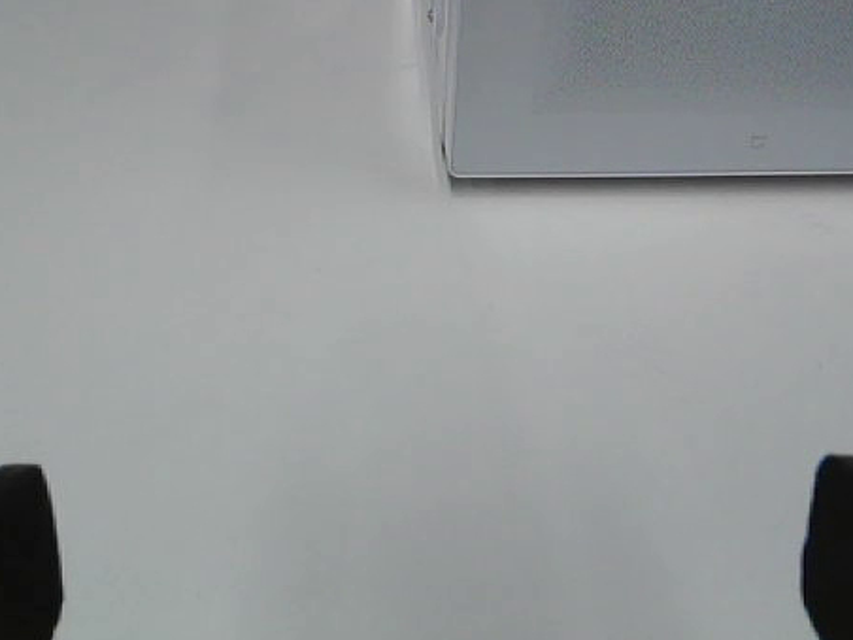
From the wrist camera view, is the microwave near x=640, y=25 on the gripper's left side?
A: No
B: Yes
A
Quick one: depth of the microwave?
A: 454 mm
B: 258 mm
A
How much higher or lower than the tool line is the microwave, as seen by the wrist camera?
A: down: 30 mm
B: up: 30 mm
B
